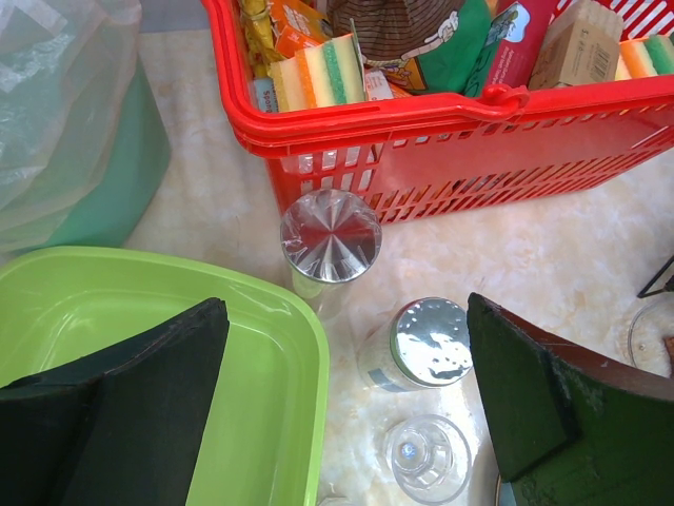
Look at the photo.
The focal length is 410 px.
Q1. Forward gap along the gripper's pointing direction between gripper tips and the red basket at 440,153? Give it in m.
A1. About 0.159 metres

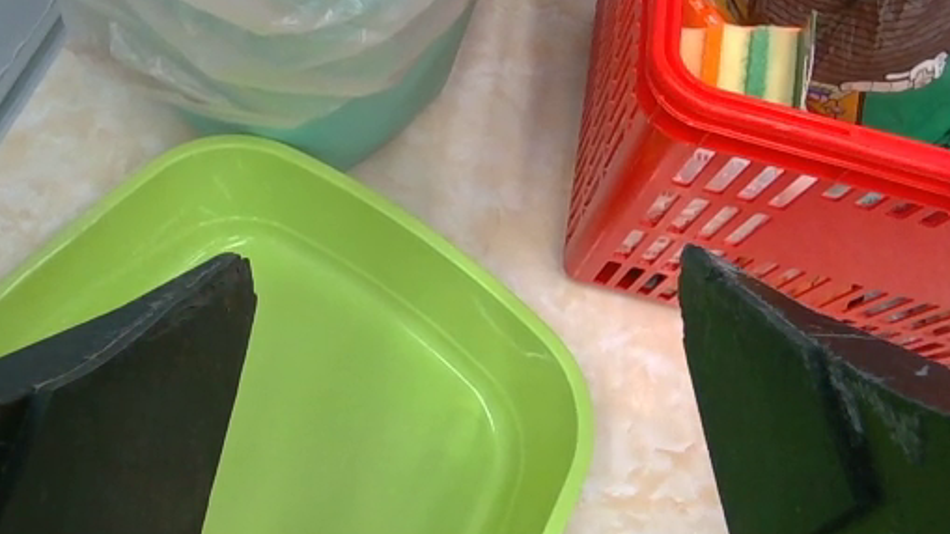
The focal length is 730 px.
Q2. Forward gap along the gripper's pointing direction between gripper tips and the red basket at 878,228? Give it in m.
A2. About 0.112 metres

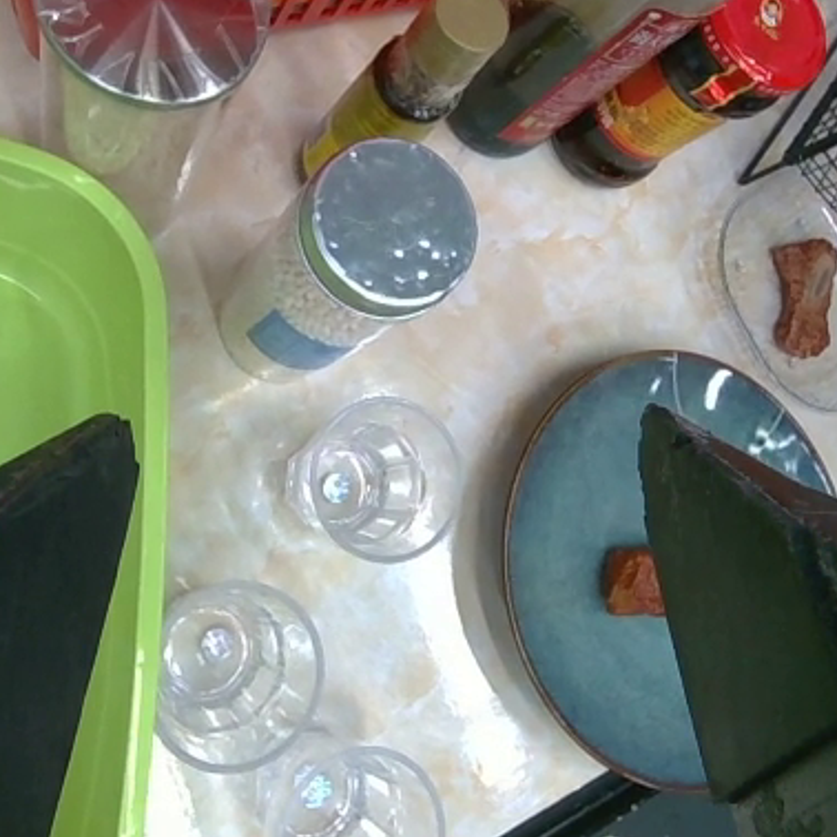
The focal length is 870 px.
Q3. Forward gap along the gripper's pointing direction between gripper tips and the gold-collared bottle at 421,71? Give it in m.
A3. About 0.189 metres

